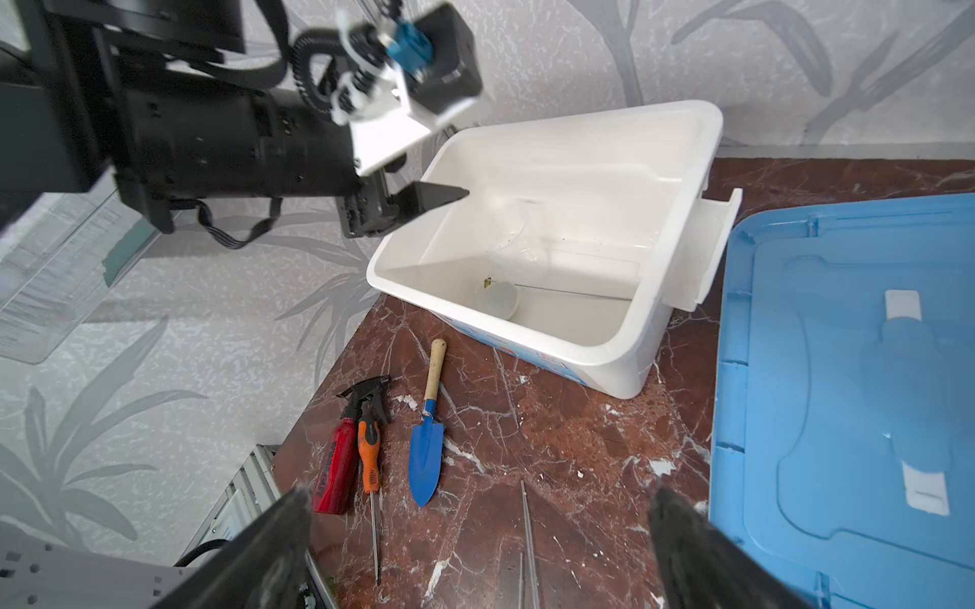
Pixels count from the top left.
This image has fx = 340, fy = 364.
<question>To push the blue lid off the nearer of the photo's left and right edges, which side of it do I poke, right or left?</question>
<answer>left</answer>
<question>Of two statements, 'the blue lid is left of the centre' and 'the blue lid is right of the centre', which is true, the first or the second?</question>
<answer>the second</answer>
